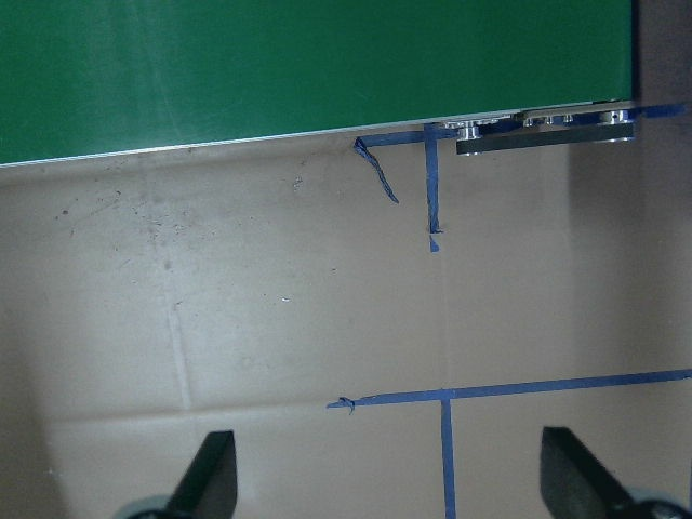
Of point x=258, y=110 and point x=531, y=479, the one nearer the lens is point x=258, y=110.
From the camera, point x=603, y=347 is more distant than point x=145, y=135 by 99 mm.
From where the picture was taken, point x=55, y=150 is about 369 mm away.
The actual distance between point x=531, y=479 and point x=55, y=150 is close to 508 mm.
